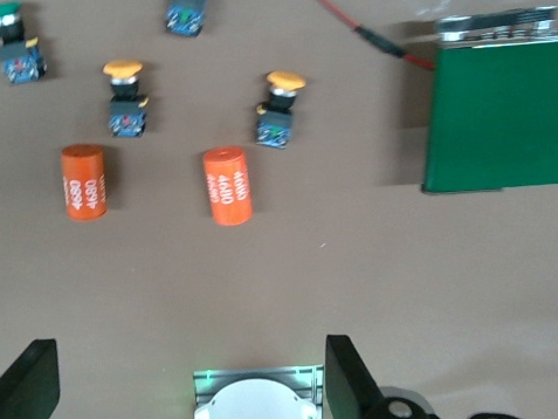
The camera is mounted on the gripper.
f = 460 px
### How much should the end effector move right or left, up or down, and forward or back to get to the long dark-green conveyor belt? A rough figure will do.
29 centimeters right, 9 centimeters up and 29 centimeters forward.

